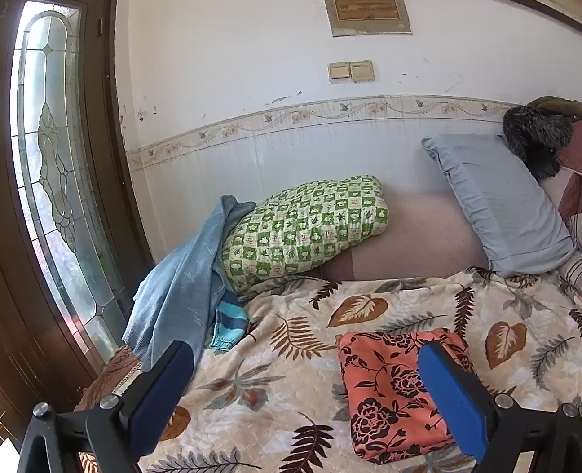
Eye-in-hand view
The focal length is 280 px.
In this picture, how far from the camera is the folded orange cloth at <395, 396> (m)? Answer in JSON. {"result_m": 0.353}
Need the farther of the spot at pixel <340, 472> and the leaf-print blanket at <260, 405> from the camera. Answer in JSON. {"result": "leaf-print blanket at <260, 405>"}
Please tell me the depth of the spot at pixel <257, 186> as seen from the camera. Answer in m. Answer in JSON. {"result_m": 1.144}
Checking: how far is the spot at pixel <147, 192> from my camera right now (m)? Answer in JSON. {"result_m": 1.239}
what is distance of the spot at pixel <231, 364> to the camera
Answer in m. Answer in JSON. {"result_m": 0.534}
